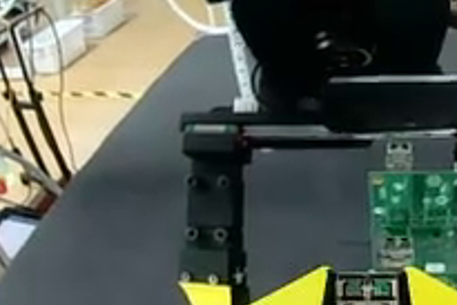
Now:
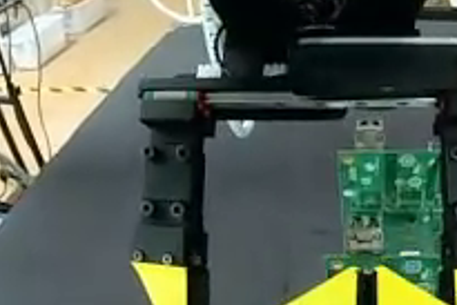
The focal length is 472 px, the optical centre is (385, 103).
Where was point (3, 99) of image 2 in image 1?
[25, 104]
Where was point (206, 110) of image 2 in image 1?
[244, 141]
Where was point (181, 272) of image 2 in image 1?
[226, 291]
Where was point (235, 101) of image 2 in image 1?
[271, 133]
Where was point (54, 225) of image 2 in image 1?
[86, 236]
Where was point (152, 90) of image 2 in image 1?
[193, 123]
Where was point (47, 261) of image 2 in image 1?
[80, 271]
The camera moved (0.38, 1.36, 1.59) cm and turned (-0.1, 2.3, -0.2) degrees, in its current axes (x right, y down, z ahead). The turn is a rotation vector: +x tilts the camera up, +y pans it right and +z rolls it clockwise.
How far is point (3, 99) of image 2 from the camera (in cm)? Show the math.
Same point in image 1: (25, 104)
Lens distortion: too large to triangulate
Depth by eye ≈ 127.4 cm
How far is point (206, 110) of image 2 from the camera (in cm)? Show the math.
Same point in image 1: (244, 141)
Lens distortion: too large to triangulate
Depth by eye ≈ 16.9 cm
